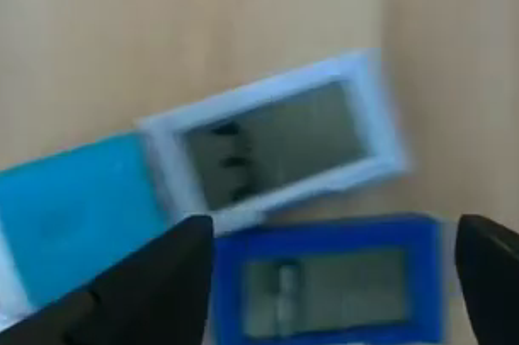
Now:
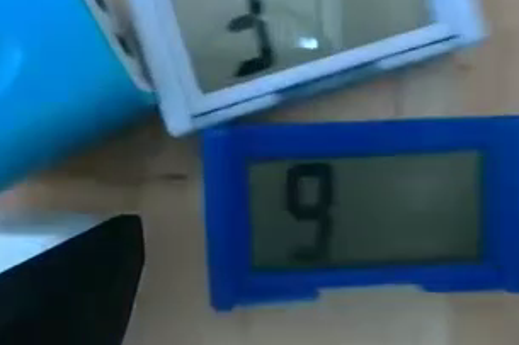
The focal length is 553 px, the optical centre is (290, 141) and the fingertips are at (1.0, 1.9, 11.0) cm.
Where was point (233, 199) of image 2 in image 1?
[233, 290]
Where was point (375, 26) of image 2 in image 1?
[326, 159]
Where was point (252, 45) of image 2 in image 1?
[242, 176]
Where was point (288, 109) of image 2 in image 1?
[268, 223]
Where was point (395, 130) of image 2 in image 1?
[345, 233]
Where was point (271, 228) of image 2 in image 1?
[261, 309]
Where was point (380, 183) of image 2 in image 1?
[336, 273]
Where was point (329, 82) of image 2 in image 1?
[299, 202]
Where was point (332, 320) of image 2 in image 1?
out of view
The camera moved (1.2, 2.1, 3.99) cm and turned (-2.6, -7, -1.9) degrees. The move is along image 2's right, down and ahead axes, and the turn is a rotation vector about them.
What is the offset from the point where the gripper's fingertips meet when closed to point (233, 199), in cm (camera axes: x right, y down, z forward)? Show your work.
Match in image 1: (233, 290)
Lens distortion: small
With the camera's turn undone = (233, 290) rotated by (2.6, 7, 1.9) degrees = (297, 262)
Disparity in x = 297 - 233 = 64 px
Pixels from centre = 297 - 290 = 7 px
Depth = (focal length · move right - pixels from centre · move ahead) / disparity = (553 · 1.2 - 7 · 3.99) / 64 = (663.6 - 27.93) / 64 = 635.67 / 64 = 9.9 cm
Right of the camera = (x - centre x) · depth / focal length = (233 - 290) · 9.9 / 553 = -1.0 cm
Down from the camera = (y - centre y) · depth / focal length = (199 - 141) · 9.9 / 553 = 1.0 cm
From the fingertips = (right, down, depth) - fingertips = (-1.0, 1.0, 9.9) - (1.0, 1.9, 11.0) = (-2.0, -0.9, -1.1) cm
Is that point where the fingertips would close? maybe
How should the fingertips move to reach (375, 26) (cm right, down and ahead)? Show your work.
Match in image 1: (326, 159)
Lens distortion: small
With the camera's turn undone = (326, 159) rotated by (2.6, 7, 1.9) degrees = (394, 136)
Disparity in y = 136 - 26 = 110 px
Pixels from centre = 136 - 141 = -5 px
Depth = (focal length · move down - pixels from centre · move ahead) / disparity = (553 · 2.1 - (-5) · 3.99) / 110 = (1161.3 - (-19.95)) / 110 = 1181.25 / 110 = 10.7 cm
Right of the camera = (x - centre x) · depth / focal length = (375 - 290) · 10.7 / 553 = 1.6 cm
Down from the camera = (y - centre y) · depth / focal length = (26 - 141) · 10.7 / 553 = -2.2 cm
From the fingertips = (right, down, depth) - fingertips = (1.6, -2.2, 10.7) - (1.0, 1.9, 11.0) = (0.6, -4.1, -0.3) cm
Is that point where the fingertips would close? no
